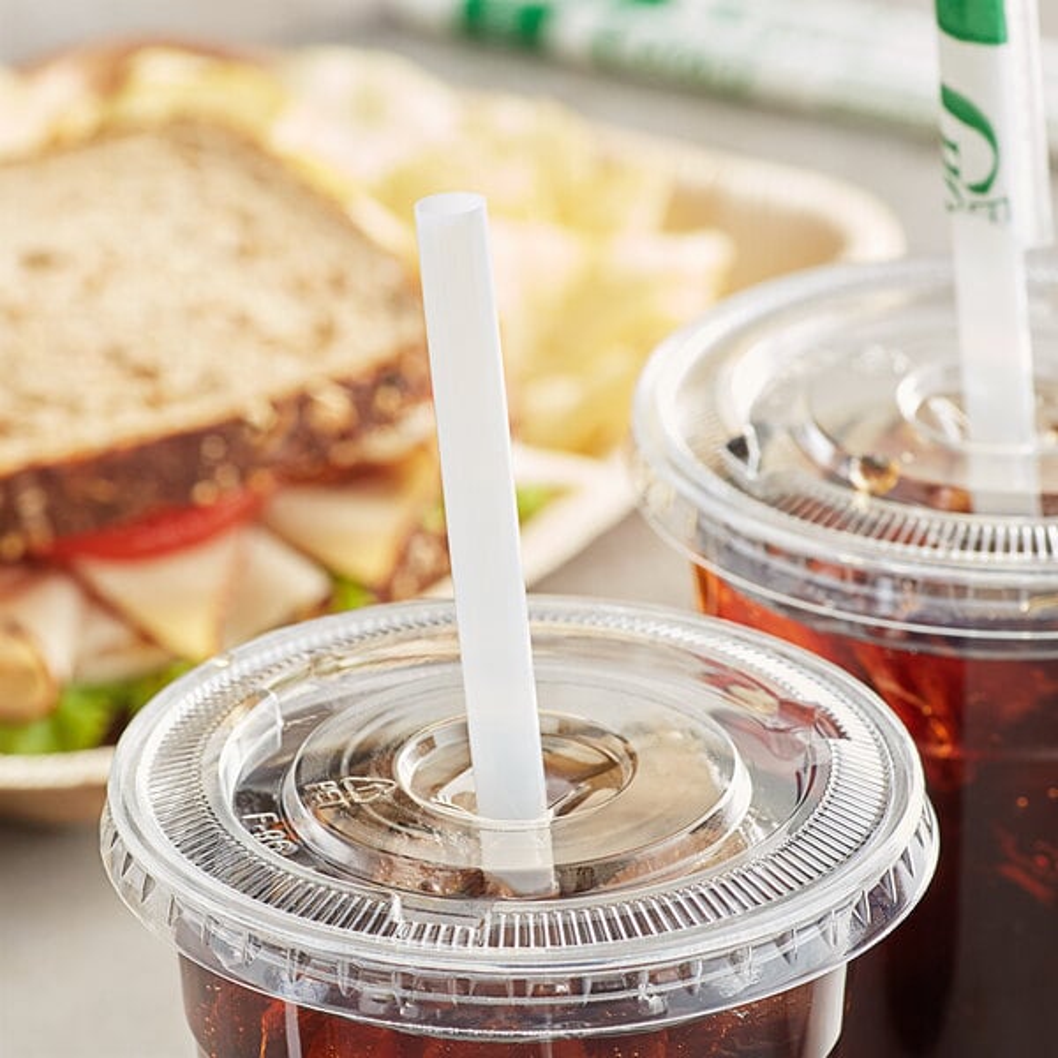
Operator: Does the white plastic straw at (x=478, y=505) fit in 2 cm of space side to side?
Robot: yes
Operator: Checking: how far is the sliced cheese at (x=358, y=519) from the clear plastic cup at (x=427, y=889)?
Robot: around 29.9 cm
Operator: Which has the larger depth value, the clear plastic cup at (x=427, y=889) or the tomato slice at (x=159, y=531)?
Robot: the tomato slice
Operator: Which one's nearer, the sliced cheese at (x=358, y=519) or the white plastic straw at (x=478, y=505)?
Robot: the white plastic straw
